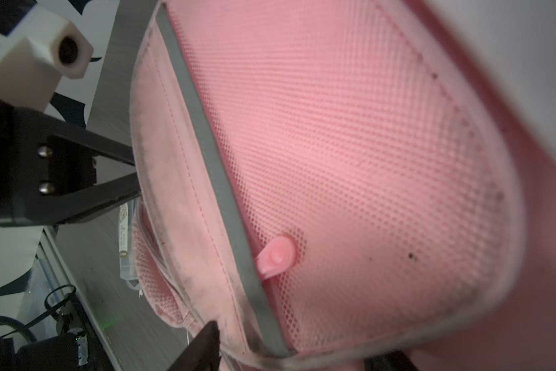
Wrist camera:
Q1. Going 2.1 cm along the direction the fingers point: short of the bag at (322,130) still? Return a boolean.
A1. False

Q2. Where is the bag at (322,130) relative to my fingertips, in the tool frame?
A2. Right: 1.0 cm, up: 7.5 cm, forward: 1.0 cm.

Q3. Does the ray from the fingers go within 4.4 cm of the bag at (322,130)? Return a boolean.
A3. False

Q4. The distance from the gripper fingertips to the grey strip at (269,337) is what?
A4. About 0.9 cm.

